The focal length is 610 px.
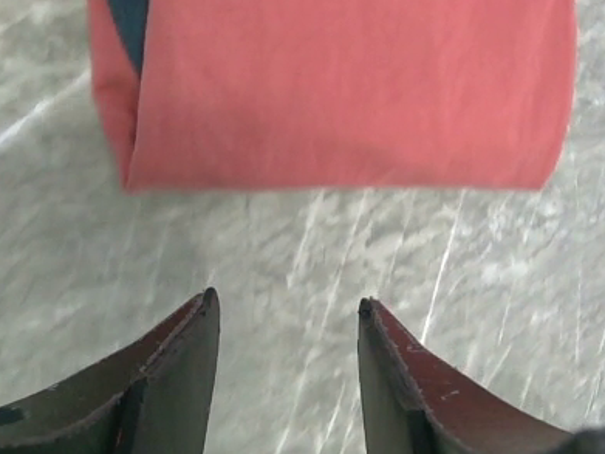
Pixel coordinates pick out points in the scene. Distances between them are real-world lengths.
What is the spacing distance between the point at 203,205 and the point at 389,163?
0.090m

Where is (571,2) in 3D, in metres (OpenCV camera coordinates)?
(0.152, -0.126, 0.338)

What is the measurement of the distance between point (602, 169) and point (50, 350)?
0.397 m

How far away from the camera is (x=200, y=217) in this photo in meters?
0.270

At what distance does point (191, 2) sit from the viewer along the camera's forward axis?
21.8 cm

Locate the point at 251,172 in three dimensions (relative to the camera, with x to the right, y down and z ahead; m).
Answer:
(-0.021, -0.022, 0.247)

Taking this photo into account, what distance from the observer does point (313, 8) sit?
0.826 ft

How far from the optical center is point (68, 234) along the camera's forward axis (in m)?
0.239

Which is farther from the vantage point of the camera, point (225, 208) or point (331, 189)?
point (331, 189)

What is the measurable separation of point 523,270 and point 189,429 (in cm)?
34.5

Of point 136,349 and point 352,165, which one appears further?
point 352,165

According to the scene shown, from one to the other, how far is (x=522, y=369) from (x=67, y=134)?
1.139 feet

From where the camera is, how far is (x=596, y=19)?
41.4cm

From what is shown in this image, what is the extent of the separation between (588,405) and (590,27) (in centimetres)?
30.1

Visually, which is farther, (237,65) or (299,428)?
(299,428)

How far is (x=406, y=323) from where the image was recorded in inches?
14.01

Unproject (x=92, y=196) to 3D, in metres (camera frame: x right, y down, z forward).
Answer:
(-0.084, -0.012, 0.242)

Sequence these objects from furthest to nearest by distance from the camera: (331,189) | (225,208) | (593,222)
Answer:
(593,222), (331,189), (225,208)

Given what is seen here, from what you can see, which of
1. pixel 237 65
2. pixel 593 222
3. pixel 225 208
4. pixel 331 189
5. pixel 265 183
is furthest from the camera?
pixel 593 222

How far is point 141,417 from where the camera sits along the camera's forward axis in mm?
83

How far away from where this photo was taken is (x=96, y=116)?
0.238 metres

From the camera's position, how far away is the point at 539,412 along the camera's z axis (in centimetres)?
45.5

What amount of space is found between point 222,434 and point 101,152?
0.483ft
